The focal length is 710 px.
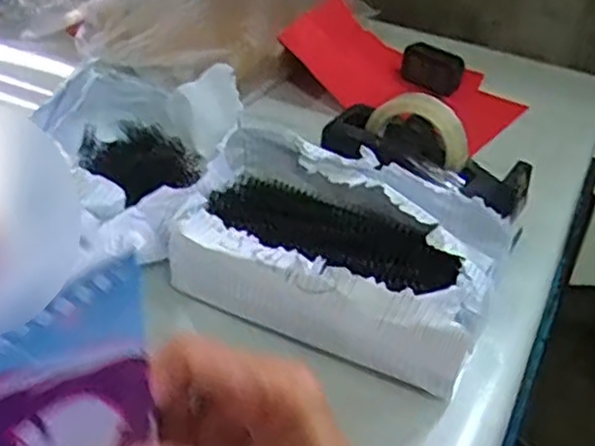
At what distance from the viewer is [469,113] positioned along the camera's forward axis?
43.51 inches

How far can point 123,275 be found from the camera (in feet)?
0.649

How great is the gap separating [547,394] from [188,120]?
40.42 inches

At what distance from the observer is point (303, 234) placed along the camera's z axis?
0.583 meters

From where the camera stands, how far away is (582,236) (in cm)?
125.2

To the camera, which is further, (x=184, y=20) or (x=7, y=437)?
(x=184, y=20)

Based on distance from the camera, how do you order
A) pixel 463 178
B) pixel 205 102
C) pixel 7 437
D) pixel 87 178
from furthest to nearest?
1. pixel 205 102
2. pixel 463 178
3. pixel 87 178
4. pixel 7 437

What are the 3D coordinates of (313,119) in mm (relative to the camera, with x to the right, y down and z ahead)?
(20, -135, 926)

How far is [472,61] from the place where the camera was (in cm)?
118.5

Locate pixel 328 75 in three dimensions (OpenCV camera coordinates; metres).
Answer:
(0.044, -0.207, 0.992)

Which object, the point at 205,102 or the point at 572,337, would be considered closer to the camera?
the point at 205,102

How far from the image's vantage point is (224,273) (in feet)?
1.833

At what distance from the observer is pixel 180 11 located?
3.104ft

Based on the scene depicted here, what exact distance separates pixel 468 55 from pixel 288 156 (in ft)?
2.196

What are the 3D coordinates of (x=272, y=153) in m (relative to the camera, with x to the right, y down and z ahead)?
(-0.022, -0.063, 0.636)

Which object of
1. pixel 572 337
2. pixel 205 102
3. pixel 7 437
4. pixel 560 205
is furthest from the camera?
pixel 572 337

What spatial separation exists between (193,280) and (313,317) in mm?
122

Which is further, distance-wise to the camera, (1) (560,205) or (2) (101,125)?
(1) (560,205)

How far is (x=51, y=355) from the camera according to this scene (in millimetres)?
187

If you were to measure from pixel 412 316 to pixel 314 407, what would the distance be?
0.748 ft

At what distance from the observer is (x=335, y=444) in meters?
0.266
